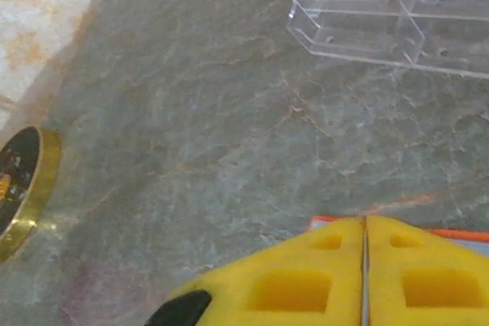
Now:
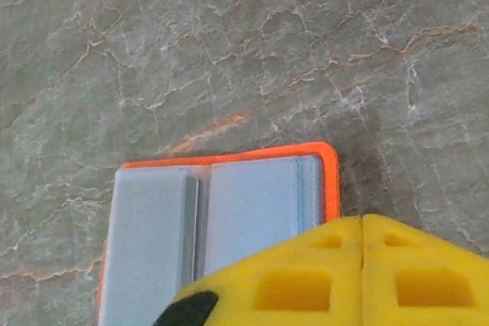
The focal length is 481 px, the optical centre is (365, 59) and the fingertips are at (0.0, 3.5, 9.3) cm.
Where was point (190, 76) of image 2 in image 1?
[383, 153]
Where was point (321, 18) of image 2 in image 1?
out of view
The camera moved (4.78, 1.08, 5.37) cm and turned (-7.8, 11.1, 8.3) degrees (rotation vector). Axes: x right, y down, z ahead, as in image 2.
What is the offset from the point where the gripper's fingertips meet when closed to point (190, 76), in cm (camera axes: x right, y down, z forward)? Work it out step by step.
In image 1: (383, 153)
Lens distortion: small
With the camera's turn undone = (383, 153) rotated by (7.8, -11.1, -8.3) degrees = (299, 90)
Shift in x = 299 − 190 = 109 px
Pixels from centre = 299 − 365 = -66 px
Depth = (focal length × move right − pixels from centre × move ahead) / shift = (481 × 4.78 − (-66) × 5.37) / 109 = (2299.18 − (-354.42)) / 109 = 2653.6 / 109 = 24.3 cm
Right of the camera = (x − centre x) × depth / focal length = (190 − 365) × 24.3 / 481 = -8.8 cm
Down from the camera = (y − centre y) × depth / focal length = (76 − 59) × 24.3 / 481 = 0.9 cm
From the fingertips = (right, down, depth) − fingertips = (-8.8, 0.9, 24.3) − (0.0, 3.5, 9.3) = (-8.8, -2.6, 15.0) cm
Between the fingers? no
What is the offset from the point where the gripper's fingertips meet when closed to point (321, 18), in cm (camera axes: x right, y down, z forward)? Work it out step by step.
In image 1: out of view, so can't triangulate
Depth ≈ 21.4 cm
Right of the camera = (x − centre x) × depth / focal length = (321 − 365) × 21.4 / 481 = -2.0 cm
Down from the camera = (y − centre y) × depth / focal length = (18 − 59) × 21.4 / 481 = -1.8 cm
From the fingertips = (right, down, depth) − fingertips = (-2.0, -1.8, 21.4) − (0.0, 3.5, 9.3) = (-2.0, -5.3, 12.1) cm
Between the fingers? no
